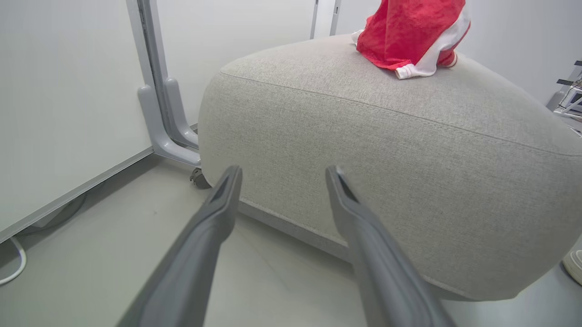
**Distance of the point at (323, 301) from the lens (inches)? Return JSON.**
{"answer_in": 15.5}

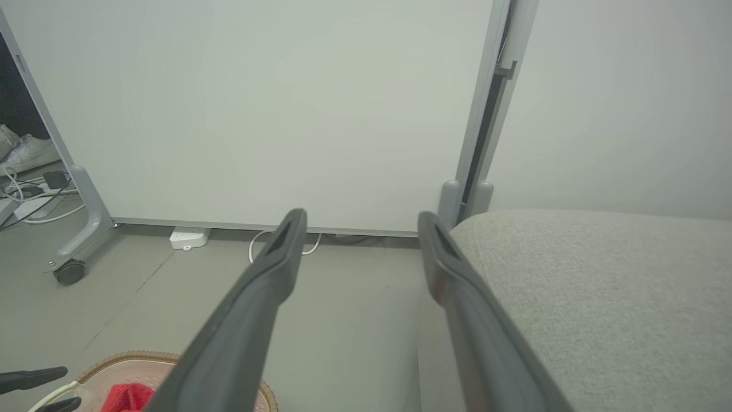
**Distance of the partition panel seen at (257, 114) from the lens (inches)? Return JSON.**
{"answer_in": 23.6}

